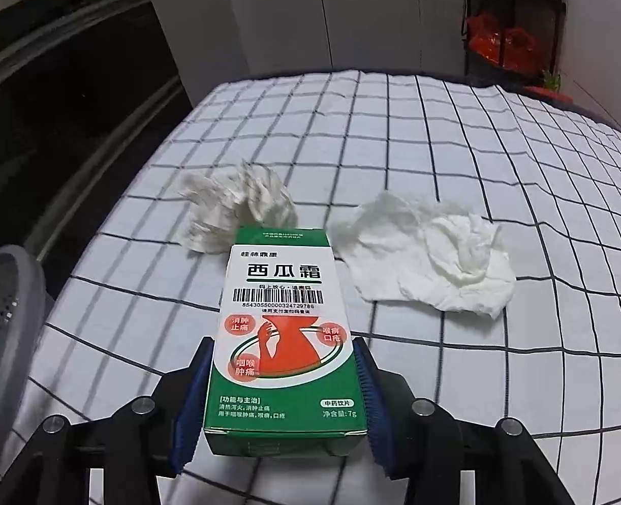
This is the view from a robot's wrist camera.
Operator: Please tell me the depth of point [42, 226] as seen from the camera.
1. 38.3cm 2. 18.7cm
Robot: 1
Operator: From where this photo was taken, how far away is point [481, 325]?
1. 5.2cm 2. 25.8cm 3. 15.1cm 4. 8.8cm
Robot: 3
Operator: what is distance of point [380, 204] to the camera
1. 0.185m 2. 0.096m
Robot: 1
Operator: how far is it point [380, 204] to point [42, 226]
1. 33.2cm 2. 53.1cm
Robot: 2
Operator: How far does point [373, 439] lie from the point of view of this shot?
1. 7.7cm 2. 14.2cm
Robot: 1
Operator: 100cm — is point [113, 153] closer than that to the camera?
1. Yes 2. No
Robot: 1
